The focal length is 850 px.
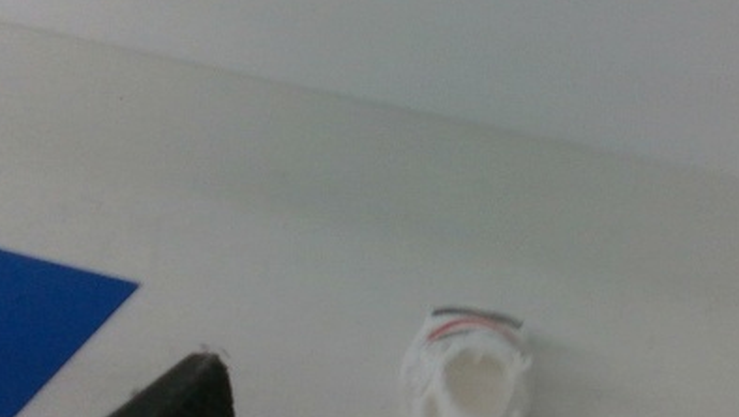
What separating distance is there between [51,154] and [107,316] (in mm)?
168

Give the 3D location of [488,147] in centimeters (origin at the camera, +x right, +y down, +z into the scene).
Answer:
(8.8, -4.5, 61.9)

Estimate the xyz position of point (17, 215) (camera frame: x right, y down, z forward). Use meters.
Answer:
(-0.185, 0.003, 0.467)

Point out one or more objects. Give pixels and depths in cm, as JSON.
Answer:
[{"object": "shoe", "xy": [467, 412], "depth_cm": 30.8}]

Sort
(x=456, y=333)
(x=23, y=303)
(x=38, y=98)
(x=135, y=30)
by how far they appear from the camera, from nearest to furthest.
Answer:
(x=456, y=333) < (x=23, y=303) < (x=38, y=98) < (x=135, y=30)

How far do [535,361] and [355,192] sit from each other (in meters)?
0.176

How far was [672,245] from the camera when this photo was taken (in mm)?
525

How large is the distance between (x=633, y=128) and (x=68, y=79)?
0.411m

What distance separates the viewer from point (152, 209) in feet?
1.595

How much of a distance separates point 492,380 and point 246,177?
0.263m

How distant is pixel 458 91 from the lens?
635 mm

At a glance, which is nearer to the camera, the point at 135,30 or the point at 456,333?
the point at 456,333

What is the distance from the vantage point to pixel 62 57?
2.169ft

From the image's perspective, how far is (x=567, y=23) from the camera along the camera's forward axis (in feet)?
1.945

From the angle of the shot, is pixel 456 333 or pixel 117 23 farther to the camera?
pixel 117 23

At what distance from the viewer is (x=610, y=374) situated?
40.4 centimetres

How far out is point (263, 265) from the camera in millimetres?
451

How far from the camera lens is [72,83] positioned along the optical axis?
24.51 inches
